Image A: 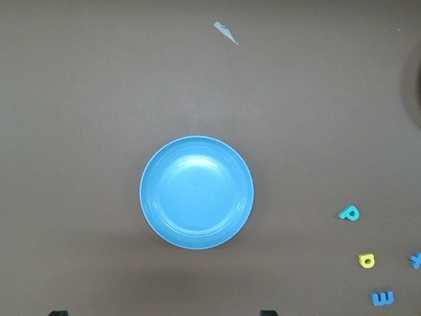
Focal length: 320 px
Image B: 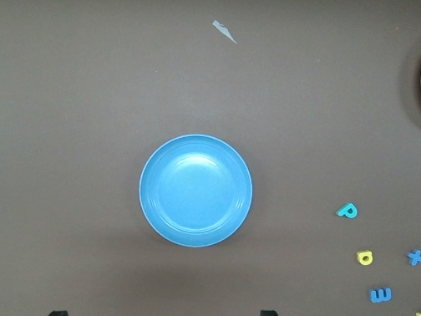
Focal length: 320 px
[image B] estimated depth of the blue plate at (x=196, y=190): 22.9 inches
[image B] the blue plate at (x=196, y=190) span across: 7.8 inches
